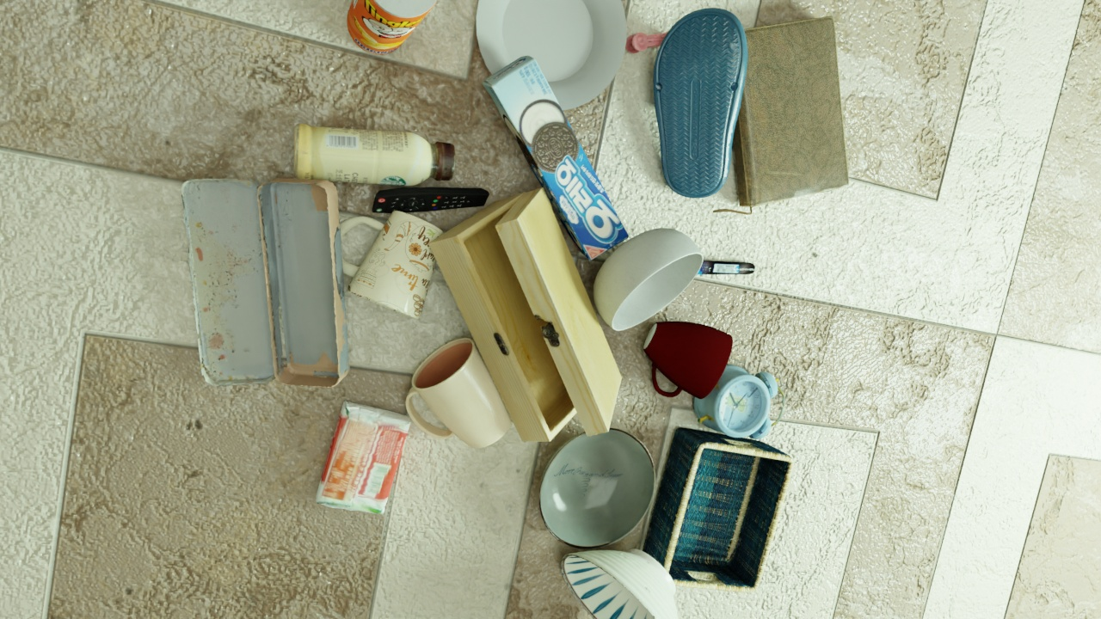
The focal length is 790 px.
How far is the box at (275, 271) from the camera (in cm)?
79.9
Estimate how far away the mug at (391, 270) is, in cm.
84.0
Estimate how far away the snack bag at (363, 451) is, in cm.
87.8
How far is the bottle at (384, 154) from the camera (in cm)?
81.9
